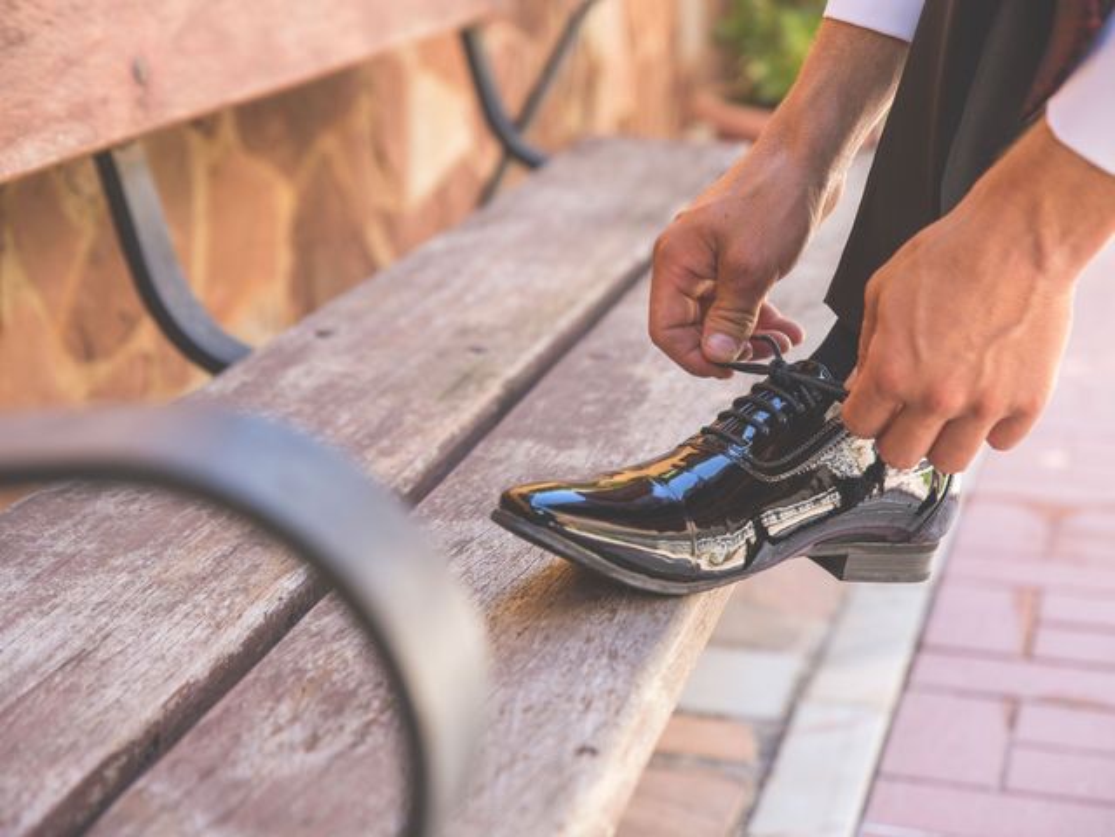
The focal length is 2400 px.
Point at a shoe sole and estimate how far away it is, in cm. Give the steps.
Pixel: (819, 555)
Edges: (492, 517), (931, 569)
Apparent size = √((931 - 492)² + (569 - 517)²) = 442 px
Real size ≈ 27.9 cm
Depth = focal length × real size / apparent size = 2400 × 27.9 / 442 = 151.5 cm
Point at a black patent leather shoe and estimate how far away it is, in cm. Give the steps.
Pixel: (746, 497)
Edges: (499, 522), (955, 480)
Apparent size = √((955 - 499)² + (522 - 480)²) = 458 px
Real size ≈ 27.1 cm
Depth = focal length × real size / apparent size = 2400 × 27.1 / 458 = 142.0 cm
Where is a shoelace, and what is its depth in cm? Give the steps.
Pixel: (777, 387)
Edges: (701, 429), (833, 381)
Apparent size = √((833 - 701)² + (429 - 381)²) = 140 px
Real size ≈ 8.5 cm
Depth = focal length × real size / apparent size = 2400 × 8.5 / 140 = 145.7 cm
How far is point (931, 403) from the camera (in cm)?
130.2
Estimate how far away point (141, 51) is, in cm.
177.0
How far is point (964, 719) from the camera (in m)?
1.973
